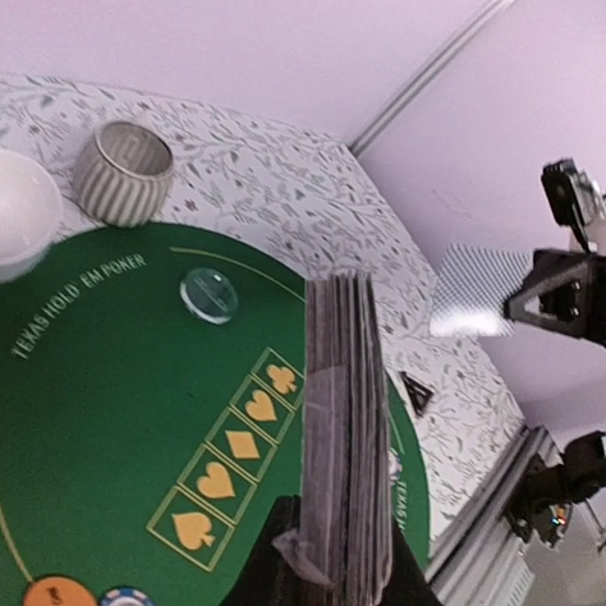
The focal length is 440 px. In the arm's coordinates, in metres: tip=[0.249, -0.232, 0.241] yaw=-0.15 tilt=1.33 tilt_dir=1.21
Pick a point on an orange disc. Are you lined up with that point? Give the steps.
Orange disc: pixel (50, 590)
Spot straight below the gripper: (103, 571)
Offset right in the picture ≈ -0.033 m
Offset up in the picture ≈ -0.024 m
Picture right, in the arm's axes = (cos(yaw), sin(yaw)) = (cos(-0.15), sin(-0.15)) = (0.989, -0.149)
Picture up, in the arm's axes = (-sin(yaw), cos(yaw)) = (0.149, 0.989)
Move = offset right * picture right + offset up * picture up = -0.033 * (0.989, -0.149) + (-0.024) * (0.149, 0.989) = (-0.036, -0.019) m
New position = tip + move = (0.249, -0.232) + (-0.036, -0.019) = (0.213, -0.251) m
Distance to move = sqrt((-0.036)^2 + (-0.019)^2) = 0.041 m
Lined up (within 0.02 m)? 0.041 >= 0.02, so no
